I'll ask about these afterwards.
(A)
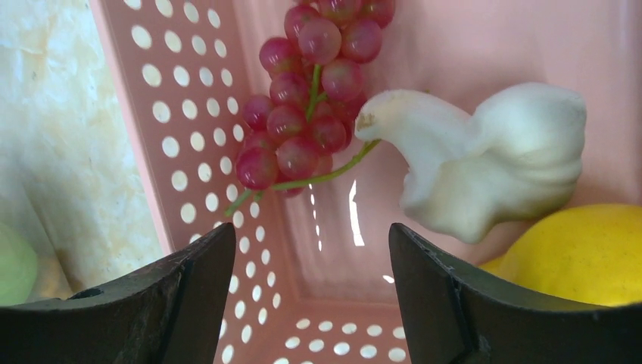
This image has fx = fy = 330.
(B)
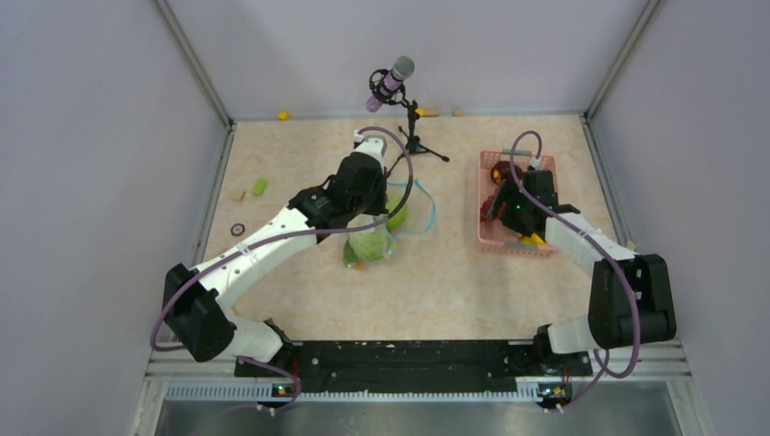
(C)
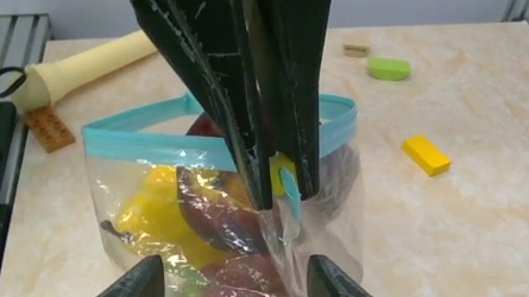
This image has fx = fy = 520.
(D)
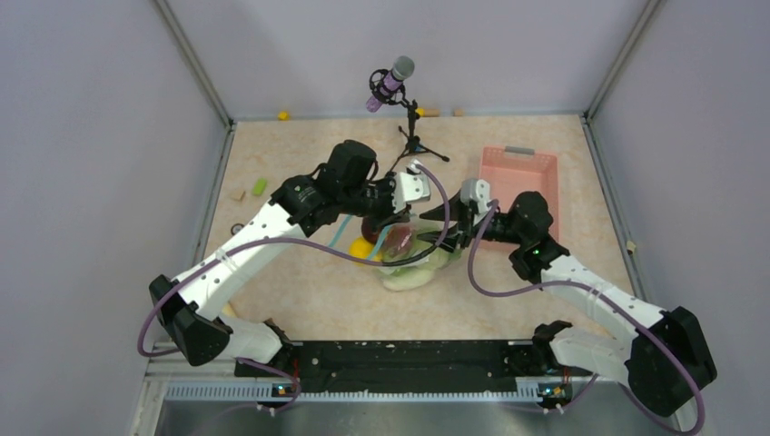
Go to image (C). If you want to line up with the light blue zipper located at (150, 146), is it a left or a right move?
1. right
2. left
2.

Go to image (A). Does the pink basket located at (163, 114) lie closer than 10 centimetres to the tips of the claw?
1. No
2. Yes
2.

